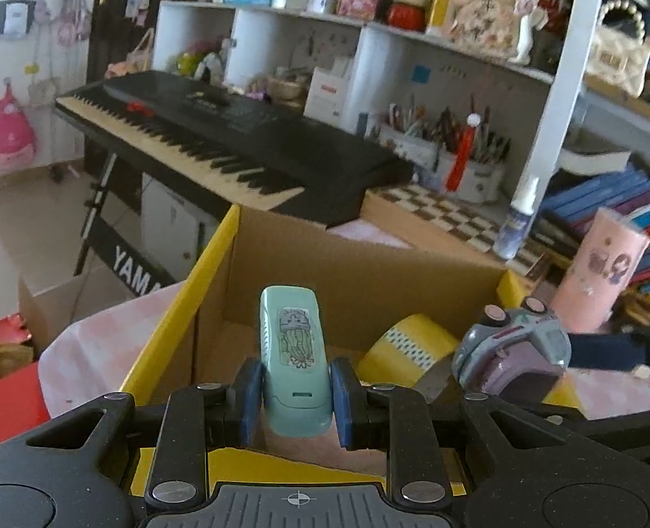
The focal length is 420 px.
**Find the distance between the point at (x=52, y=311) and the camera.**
1093 millimetres

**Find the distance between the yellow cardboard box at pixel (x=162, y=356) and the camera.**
191 millimetres

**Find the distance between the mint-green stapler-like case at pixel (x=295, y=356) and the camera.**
139 millimetres

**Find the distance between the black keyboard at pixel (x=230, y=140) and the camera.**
759 millimetres

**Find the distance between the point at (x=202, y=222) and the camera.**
1205 millimetres

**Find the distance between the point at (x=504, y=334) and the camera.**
170 millimetres

